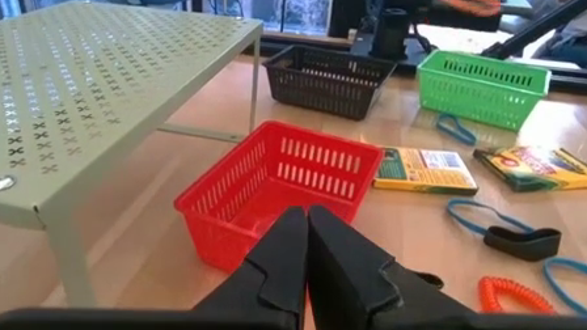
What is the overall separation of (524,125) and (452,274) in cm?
33.6

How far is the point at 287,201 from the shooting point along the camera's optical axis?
38.8cm

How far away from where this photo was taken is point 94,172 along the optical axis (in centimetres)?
17.9

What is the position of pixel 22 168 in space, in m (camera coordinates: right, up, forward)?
(-0.112, -0.001, 0.167)

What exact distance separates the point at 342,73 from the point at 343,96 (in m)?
0.112

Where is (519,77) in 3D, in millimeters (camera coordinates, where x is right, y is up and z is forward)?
(317, 123, 615)

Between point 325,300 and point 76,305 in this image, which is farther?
point 76,305

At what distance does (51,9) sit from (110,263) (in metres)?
0.267

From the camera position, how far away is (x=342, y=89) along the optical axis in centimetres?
52.9

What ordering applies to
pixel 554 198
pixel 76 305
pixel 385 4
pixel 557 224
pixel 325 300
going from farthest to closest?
pixel 385 4 > pixel 554 198 > pixel 557 224 > pixel 76 305 > pixel 325 300

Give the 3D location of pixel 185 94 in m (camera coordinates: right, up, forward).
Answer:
(-0.067, 0.043, 0.258)

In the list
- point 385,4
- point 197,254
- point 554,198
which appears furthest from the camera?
point 385,4

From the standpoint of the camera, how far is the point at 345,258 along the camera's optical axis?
7.7cm

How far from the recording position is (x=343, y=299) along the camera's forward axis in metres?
0.072

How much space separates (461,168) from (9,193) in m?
0.403

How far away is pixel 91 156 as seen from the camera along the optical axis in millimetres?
179

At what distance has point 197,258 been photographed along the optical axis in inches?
12.63

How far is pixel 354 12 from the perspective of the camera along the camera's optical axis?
1038 mm

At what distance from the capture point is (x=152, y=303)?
28.2cm

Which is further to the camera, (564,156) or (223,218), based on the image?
(564,156)

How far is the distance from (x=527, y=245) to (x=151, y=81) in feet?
0.993

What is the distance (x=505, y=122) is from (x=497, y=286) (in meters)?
0.303

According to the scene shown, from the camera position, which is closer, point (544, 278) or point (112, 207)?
point (544, 278)
